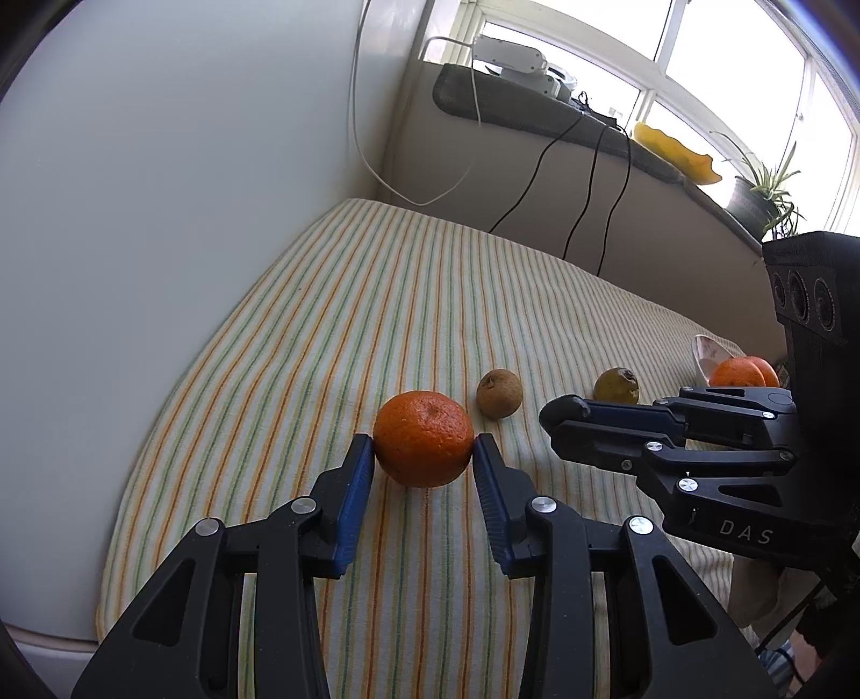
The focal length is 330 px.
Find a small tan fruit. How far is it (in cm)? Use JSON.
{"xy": [500, 389], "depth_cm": 16.5}
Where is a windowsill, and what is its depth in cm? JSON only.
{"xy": [509, 105], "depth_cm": 36.3}
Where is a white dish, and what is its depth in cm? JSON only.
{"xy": [703, 350], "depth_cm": 27.3}
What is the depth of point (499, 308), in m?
0.250
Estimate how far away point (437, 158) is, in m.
0.434
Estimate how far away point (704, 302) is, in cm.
51.4
